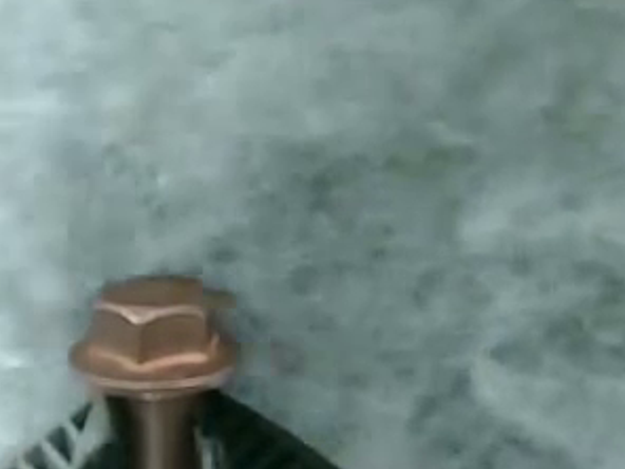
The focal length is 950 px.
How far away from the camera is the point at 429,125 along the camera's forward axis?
0.392 ft

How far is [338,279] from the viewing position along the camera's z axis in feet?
0.399

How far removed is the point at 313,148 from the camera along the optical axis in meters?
0.119

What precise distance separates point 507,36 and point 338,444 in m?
0.055

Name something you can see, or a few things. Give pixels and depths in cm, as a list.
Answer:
- copper bolt (159, 341): 11.1 cm

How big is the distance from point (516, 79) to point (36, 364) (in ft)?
0.229

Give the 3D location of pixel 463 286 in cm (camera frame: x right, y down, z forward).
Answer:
(1.9, 0.7, 12.3)

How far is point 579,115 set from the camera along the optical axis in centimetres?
12.0

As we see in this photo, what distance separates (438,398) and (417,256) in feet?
0.062

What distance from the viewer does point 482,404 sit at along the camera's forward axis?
0.125 metres

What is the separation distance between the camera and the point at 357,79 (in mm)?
118

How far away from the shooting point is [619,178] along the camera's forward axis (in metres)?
0.122

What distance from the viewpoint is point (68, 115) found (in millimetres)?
117

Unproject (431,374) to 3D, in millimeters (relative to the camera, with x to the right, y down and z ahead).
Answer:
(15, 18, 124)
